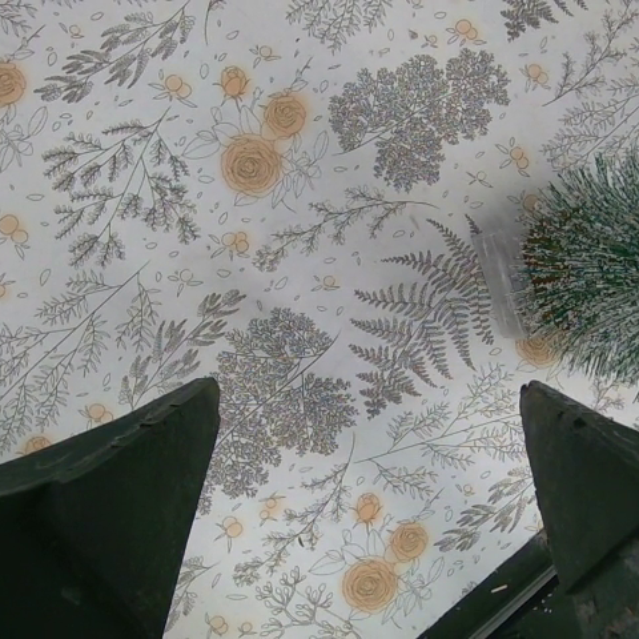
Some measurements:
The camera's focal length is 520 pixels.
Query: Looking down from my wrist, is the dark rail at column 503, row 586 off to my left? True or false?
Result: false
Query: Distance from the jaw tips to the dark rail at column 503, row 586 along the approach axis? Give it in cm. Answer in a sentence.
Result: Only counting the approach direction, the dark rail at column 503, row 586 is forward of the fingertip plane by 2.0 cm.
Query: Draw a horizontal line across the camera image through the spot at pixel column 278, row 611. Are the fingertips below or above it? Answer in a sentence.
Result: The fingertips appear above the spot at pixel column 278, row 611 in the camera image.
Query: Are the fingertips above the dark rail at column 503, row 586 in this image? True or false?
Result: True.
